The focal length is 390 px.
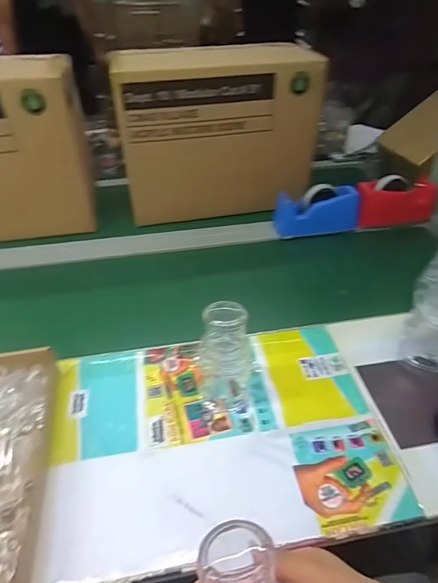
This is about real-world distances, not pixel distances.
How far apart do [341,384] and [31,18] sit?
6.331ft

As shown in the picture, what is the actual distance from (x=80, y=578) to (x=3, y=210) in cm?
77.8

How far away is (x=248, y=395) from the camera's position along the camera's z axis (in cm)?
60.3

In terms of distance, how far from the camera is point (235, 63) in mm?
797

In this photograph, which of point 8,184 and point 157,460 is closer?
point 157,460

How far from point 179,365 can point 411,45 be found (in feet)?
5.394

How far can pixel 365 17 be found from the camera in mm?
1666

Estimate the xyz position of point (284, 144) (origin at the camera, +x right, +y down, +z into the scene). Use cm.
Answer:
(15.6, -35.0, 92.4)

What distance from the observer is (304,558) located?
313 mm

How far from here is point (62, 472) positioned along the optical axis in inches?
20.39

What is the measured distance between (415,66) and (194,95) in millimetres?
1204

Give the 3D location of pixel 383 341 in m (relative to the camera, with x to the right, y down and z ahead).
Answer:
(0.285, 0.087, 0.677)

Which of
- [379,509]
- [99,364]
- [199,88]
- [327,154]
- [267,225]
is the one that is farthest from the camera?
[327,154]

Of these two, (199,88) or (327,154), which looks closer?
(199,88)

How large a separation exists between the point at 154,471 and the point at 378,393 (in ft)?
1.375

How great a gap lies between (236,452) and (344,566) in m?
0.231

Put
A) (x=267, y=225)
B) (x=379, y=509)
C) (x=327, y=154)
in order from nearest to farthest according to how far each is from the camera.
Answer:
(x=379, y=509) < (x=267, y=225) < (x=327, y=154)

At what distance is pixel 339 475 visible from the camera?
515 millimetres

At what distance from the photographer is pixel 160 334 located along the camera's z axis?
1010 mm

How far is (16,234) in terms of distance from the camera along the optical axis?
94.4cm

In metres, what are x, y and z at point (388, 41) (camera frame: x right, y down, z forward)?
(0.706, -1.048, 1.626)

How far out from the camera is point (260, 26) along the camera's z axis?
78.48 inches

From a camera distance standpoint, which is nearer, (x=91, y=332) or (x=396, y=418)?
(x=396, y=418)
